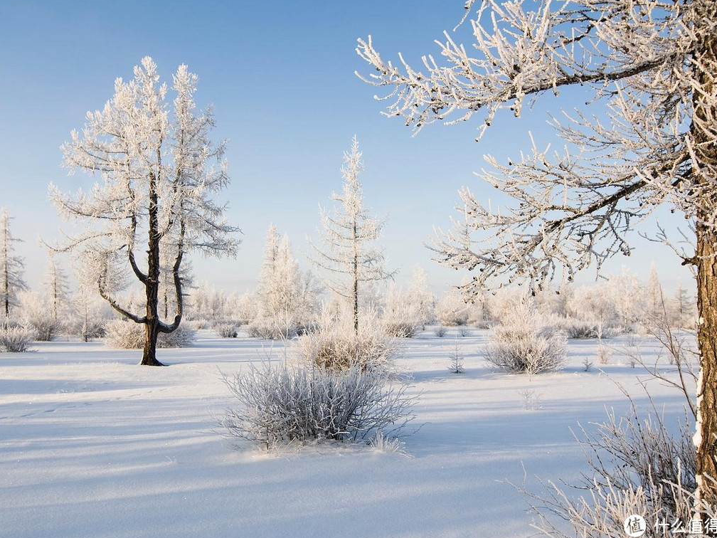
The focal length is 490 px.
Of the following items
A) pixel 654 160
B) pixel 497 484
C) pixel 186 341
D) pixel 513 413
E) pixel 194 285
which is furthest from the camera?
pixel 186 341

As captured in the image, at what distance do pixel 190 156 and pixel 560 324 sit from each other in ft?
65.7

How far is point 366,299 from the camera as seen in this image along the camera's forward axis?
3045cm

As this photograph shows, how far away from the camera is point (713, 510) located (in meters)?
2.15

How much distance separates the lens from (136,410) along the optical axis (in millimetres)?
6220

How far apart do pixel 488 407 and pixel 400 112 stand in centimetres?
504

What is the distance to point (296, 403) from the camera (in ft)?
14.2

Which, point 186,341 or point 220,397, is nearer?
point 220,397

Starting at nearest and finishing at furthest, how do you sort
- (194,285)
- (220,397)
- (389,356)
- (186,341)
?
(220,397)
(389,356)
(194,285)
(186,341)

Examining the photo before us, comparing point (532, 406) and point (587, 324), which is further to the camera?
point (587, 324)

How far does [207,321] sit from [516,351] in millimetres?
49293

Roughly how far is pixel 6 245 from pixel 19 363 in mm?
29725

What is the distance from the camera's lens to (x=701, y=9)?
7.21 ft

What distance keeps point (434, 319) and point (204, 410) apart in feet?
185

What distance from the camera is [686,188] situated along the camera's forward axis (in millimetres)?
2119

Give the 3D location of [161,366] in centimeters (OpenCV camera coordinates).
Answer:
(-505, 249, 1254)

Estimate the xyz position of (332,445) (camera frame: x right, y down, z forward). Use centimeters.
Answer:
(-23, 157, 435)

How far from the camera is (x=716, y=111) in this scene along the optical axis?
2.06 meters

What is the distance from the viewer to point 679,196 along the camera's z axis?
2.04 meters

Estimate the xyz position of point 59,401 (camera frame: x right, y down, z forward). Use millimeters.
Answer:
(-4230, 1879, 6934)

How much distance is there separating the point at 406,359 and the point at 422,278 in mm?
52180

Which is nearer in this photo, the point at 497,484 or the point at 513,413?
the point at 497,484

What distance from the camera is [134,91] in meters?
13.8
